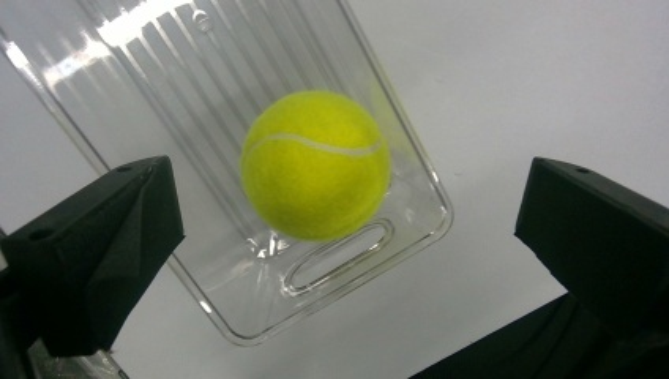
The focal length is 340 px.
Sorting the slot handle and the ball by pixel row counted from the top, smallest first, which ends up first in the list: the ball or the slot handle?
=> the ball
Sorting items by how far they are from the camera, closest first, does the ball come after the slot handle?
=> no
